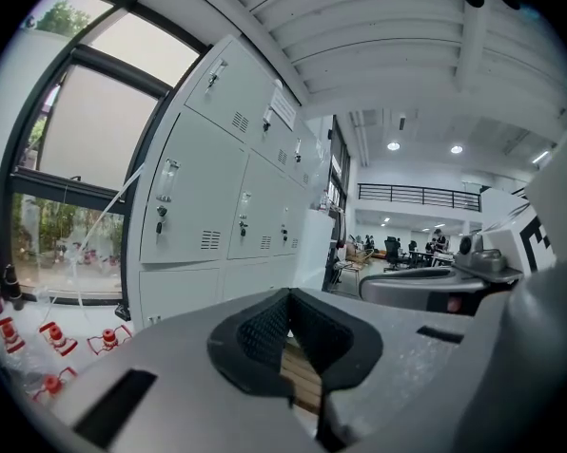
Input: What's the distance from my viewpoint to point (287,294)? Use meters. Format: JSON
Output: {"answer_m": 0.10}
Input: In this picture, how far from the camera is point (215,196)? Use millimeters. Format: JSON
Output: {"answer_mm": 437}
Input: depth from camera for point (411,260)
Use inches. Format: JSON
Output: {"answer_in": 143}
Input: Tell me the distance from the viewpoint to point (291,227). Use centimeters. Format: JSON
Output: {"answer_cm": 87}
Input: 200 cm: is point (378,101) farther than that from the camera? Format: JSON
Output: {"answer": false}
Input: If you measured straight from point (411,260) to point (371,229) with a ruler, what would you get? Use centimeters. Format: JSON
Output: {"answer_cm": 238}
